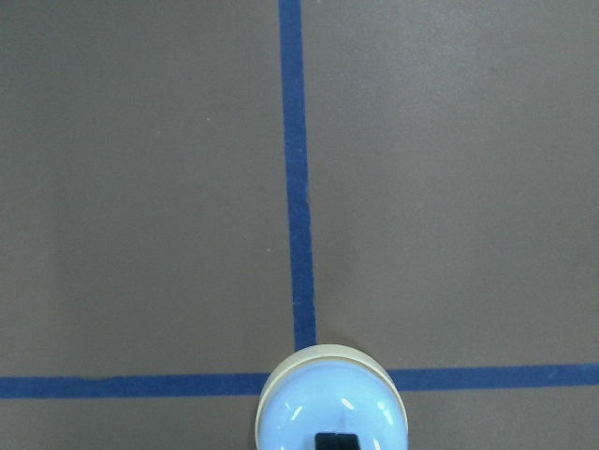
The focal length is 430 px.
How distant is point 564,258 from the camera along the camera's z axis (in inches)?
7.72

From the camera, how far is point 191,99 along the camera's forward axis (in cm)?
19.8

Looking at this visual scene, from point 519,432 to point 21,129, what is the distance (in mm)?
268

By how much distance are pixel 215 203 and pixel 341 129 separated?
67 millimetres

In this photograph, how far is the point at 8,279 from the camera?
19.9 cm

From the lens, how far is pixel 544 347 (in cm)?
19.6

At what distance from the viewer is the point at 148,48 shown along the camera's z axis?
0.652 feet

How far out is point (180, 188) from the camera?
0.198m

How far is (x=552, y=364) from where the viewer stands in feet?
0.643

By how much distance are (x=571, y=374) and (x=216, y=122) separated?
0.651 ft

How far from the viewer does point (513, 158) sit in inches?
7.73

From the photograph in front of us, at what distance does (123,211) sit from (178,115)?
51 mm

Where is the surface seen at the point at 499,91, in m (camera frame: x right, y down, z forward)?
(0.091, -0.060, 0.196)

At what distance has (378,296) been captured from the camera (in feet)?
0.645

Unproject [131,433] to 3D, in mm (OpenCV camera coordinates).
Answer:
(-77, 97, 198)

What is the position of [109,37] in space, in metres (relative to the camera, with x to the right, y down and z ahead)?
(-0.088, -0.086, 0.199)

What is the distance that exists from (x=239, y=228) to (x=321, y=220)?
3.8cm

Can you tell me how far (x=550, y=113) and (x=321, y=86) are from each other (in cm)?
10.5
